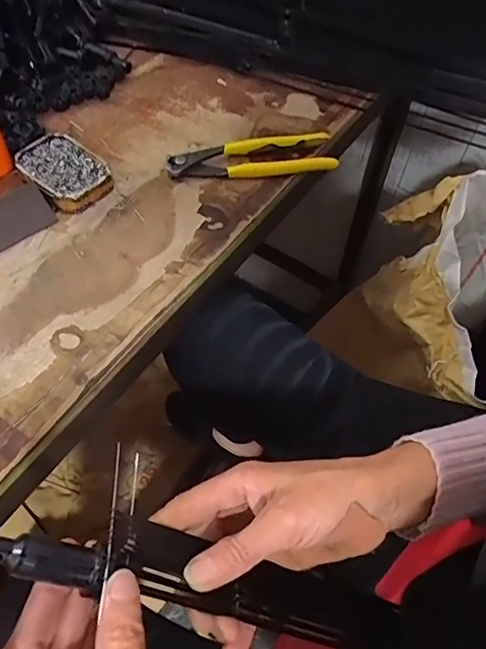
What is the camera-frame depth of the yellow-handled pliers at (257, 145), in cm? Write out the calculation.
Edges: (169, 173), (334, 157)
Actual size parallel to the image plane ≈ 16.4 cm
Apparent size = √((334 − 169)² + (173 − 157)²) = 166 px
Focal length ≈ 500 px
Depth = focal length × actual size / apparent size = 500 × 16.4 / 166 = 49.4 cm
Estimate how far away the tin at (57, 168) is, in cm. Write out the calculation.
Edges: (35, 140), (95, 202)
Actual size parallel to the image plane ≈ 8.1 cm
Apparent size = √((95 − 35)² + (202 − 140)²) = 86 px
Depth = focal length × actual size / apparent size = 500 × 8.1 / 86 = 47.1 cm
